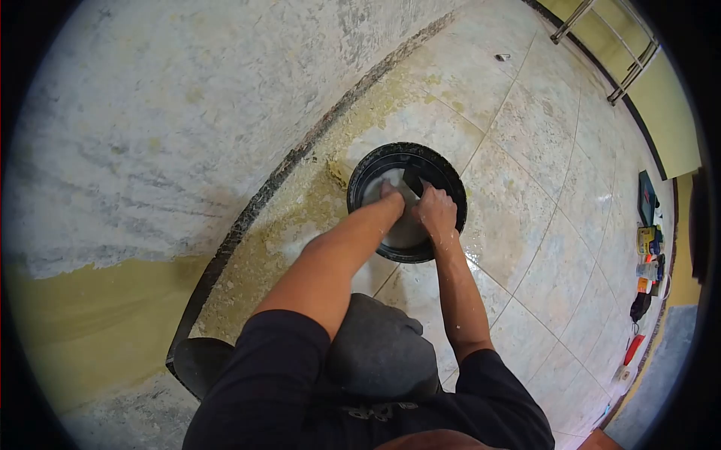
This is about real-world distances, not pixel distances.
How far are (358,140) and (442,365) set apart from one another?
0.768m

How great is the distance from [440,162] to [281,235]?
490mm

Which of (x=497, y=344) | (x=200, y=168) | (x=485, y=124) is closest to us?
(x=200, y=168)

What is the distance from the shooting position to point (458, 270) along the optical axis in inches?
14.57

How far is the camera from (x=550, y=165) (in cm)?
62.6

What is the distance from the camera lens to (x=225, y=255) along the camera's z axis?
2.092 feet

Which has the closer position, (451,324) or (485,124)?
(451,324)

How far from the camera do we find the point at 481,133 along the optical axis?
66.0 centimetres

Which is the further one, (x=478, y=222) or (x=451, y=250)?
(x=478, y=222)

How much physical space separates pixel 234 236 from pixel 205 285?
0.209 metres

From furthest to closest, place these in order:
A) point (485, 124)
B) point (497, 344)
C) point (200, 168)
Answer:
1. point (485, 124)
2. point (497, 344)
3. point (200, 168)

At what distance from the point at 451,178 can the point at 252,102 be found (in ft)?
1.380

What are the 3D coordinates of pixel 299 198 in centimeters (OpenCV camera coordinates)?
(-16.7, -8.3, 67.4)

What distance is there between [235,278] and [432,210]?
0.630m

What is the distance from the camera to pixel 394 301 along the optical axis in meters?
0.641

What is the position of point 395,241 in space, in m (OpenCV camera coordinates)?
(0.092, 0.036, 0.535)

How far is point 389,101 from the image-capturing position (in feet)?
2.243

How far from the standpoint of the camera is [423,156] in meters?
0.461

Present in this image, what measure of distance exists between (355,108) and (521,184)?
62.3cm

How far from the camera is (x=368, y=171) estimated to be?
48.0 centimetres

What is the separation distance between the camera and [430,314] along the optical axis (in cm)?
62.9

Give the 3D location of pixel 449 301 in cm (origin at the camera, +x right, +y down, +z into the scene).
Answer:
(17.0, 13.8, 37.8)

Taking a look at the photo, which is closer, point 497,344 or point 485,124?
point 497,344
